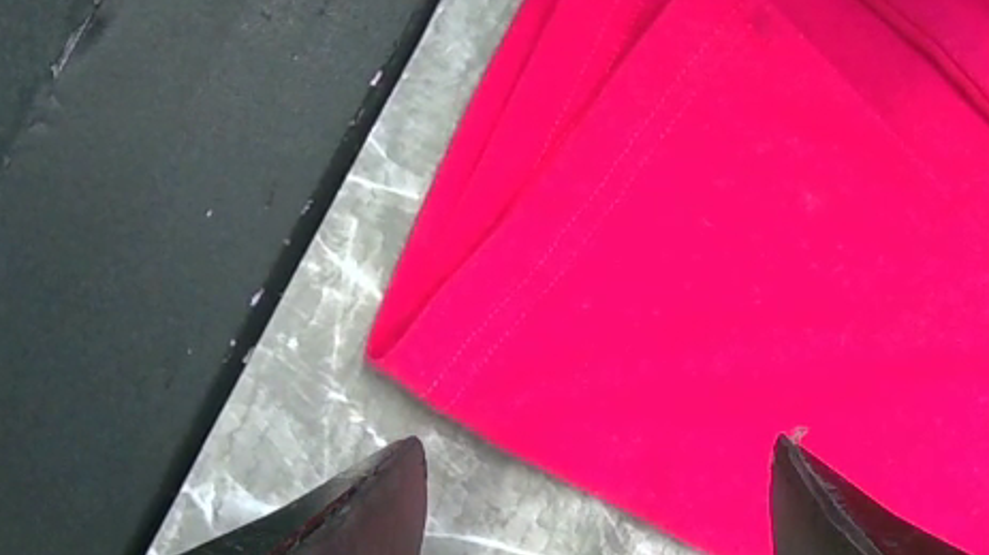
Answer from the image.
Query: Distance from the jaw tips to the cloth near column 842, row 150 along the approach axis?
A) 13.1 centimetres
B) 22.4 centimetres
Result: A) 13.1 centimetres
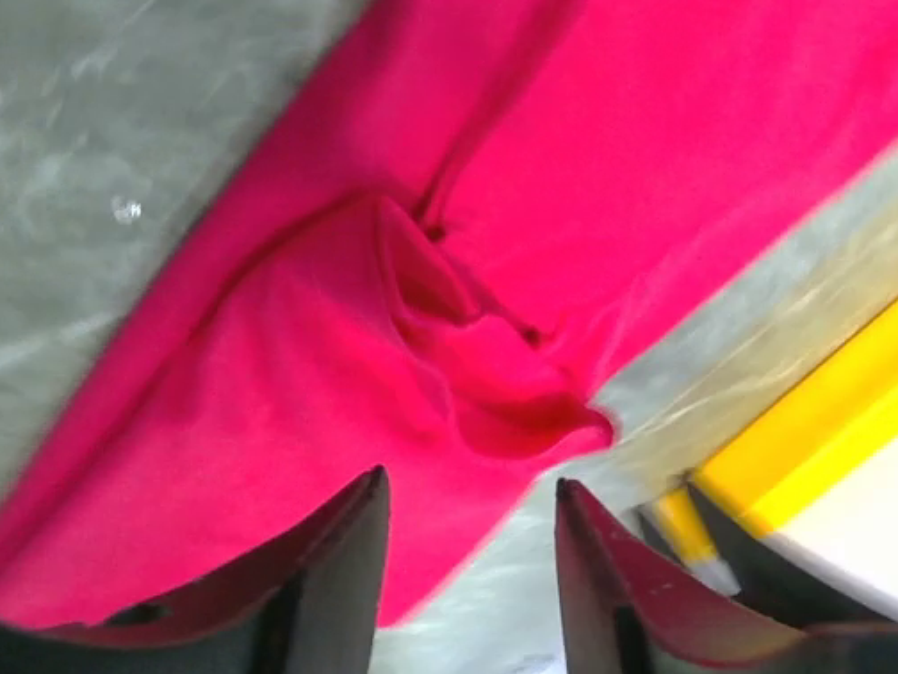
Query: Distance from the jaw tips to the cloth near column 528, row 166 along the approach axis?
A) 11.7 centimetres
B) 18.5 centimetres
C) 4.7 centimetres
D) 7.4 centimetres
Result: A) 11.7 centimetres
